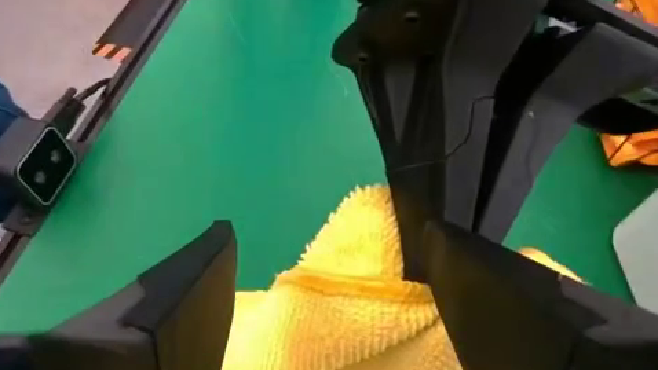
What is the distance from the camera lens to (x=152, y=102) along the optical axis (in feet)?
1.206

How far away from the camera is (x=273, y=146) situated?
1.181 feet

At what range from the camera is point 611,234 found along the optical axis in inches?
13.63

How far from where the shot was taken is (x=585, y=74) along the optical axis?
0.120 m

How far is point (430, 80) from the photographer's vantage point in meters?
0.116

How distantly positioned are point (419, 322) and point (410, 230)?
0.024 metres

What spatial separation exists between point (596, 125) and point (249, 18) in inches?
13.48

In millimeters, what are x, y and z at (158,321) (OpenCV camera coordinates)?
(-24, 19, 60)

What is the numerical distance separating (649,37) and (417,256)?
0.322ft

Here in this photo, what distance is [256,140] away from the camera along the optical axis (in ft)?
1.183

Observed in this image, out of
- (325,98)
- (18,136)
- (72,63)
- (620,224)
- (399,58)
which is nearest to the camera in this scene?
(399,58)

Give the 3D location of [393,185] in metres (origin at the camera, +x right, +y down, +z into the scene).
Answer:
(0.018, 0.000, 0.131)

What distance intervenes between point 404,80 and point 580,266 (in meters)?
0.263

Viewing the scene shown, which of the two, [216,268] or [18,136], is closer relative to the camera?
[216,268]

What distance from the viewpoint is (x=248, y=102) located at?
0.380 meters

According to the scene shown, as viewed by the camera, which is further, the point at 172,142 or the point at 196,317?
the point at 172,142

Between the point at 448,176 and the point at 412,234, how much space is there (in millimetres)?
19

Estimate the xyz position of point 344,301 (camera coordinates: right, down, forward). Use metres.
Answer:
(0.004, 0.031, 0.119)

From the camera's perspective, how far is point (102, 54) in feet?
4.778

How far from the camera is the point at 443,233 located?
100 mm

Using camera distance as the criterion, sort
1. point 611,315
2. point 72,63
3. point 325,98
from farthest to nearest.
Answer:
point 72,63, point 325,98, point 611,315

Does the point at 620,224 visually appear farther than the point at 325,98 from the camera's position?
No

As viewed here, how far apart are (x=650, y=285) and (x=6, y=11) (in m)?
1.979
